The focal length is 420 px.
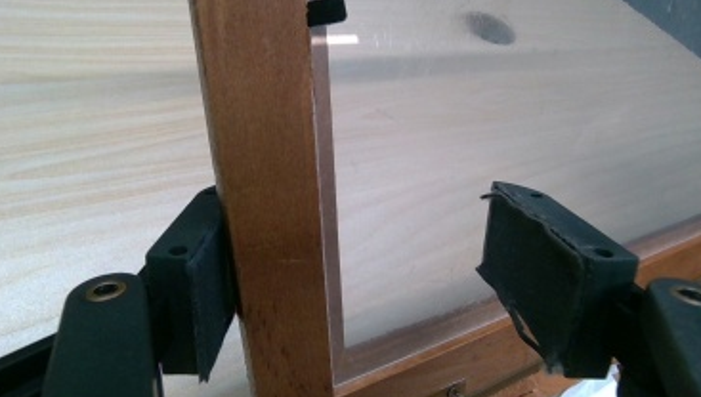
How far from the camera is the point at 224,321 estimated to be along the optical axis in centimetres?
7.8

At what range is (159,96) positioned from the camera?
8.54 inches

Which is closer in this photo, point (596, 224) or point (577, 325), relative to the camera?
point (577, 325)

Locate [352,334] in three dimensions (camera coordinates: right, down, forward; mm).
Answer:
(1, 55, 169)

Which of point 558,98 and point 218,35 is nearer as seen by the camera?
point 218,35

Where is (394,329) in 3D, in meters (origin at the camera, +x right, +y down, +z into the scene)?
(0.018, 0.055, 0.175)

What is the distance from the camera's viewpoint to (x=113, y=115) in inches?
7.93

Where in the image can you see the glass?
(501, 105)

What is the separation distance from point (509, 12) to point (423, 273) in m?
0.312

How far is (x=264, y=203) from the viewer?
72 millimetres

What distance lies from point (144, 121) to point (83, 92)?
1.42 inches

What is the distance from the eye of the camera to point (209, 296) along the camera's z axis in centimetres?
7.1

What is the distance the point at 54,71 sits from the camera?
0.682 ft

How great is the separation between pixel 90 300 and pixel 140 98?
182 millimetres

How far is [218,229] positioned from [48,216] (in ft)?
0.437

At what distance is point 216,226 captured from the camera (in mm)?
75

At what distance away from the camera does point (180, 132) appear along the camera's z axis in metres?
0.206

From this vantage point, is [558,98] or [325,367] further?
[558,98]
